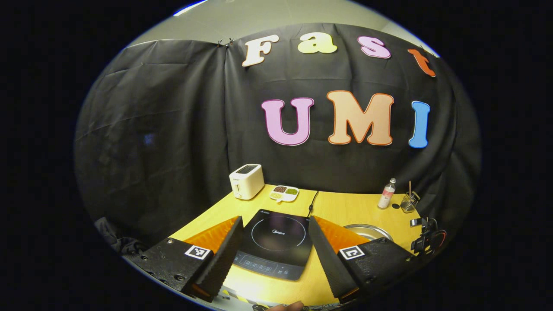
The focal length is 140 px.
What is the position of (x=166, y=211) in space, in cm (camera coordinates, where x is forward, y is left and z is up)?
(55.6, 64.7, -35.1)

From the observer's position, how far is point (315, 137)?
68.2 cm

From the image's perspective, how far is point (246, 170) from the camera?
0.747 m

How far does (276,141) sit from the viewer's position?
0.773 meters

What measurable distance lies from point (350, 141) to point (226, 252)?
0.704 metres

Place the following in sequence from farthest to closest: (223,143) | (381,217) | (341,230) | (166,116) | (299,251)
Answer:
(223,143) > (166,116) > (381,217) > (299,251) > (341,230)

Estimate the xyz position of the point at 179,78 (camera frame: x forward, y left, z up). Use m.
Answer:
(0.530, 0.580, 0.545)

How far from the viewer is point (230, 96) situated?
775 mm

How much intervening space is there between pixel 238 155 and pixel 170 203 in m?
0.566

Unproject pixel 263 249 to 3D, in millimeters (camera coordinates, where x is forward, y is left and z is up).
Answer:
(347, 41, -323)

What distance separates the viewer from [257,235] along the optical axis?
1.354 feet

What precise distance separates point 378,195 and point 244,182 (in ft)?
2.497

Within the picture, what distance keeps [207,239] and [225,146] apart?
0.858 metres

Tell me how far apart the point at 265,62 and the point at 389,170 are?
38.55 inches

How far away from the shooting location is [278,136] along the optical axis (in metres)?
0.759

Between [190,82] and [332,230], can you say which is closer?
[332,230]

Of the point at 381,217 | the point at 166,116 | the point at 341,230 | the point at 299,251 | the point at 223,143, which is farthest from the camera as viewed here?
the point at 223,143

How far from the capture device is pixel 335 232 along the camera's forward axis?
0.328 ft

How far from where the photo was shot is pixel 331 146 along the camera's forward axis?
66.8 centimetres

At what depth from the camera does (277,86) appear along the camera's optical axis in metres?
0.651

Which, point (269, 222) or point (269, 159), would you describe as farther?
point (269, 159)

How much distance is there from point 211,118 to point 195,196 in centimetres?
56.3

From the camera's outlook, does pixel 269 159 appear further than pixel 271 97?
Yes
